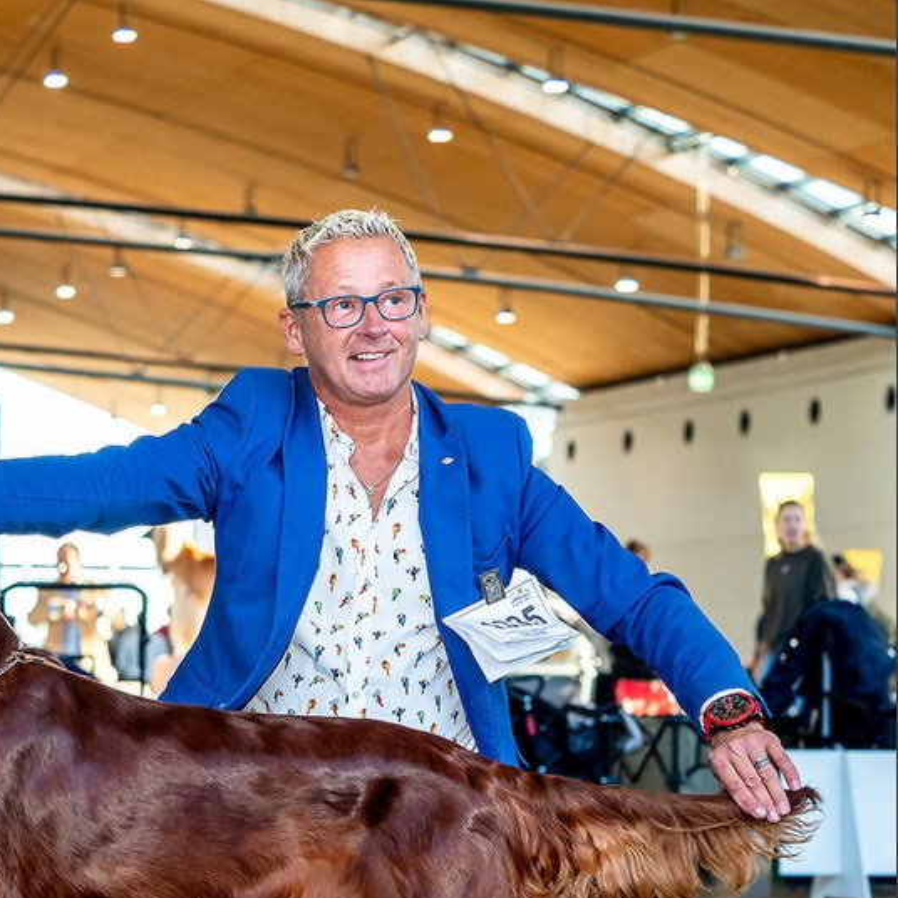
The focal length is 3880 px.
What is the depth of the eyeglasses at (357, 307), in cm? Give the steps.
Edge pixels: (291, 311), (423, 293)
Real size: about 16.5 cm
Apparent size = sqrt((423 - 291)^2 + (311 - 293)^2) = 133 px
Distance from the camera = focal length * real size / apparent size = 3880 * 16.5 / 133 = 481.4 cm
